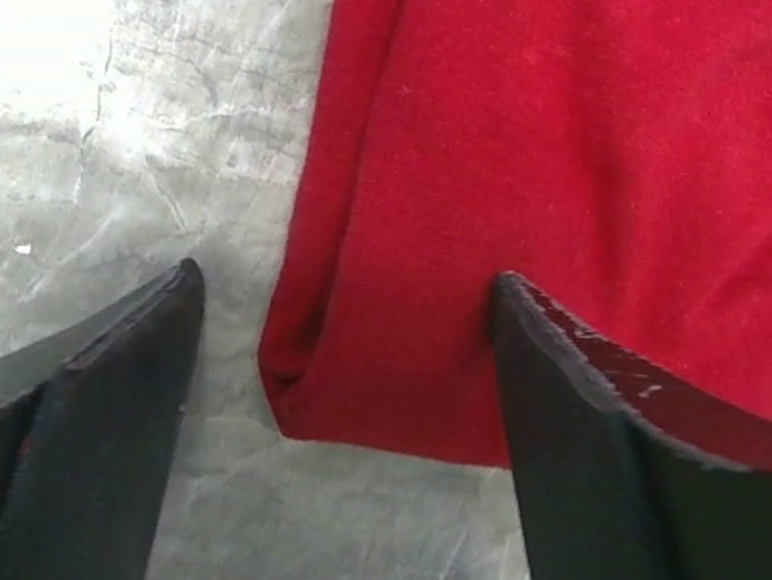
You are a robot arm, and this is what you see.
the red cloth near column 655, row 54 L/R of the jaws: right
fingertip plane to the red cloth (centimeters): 4.9
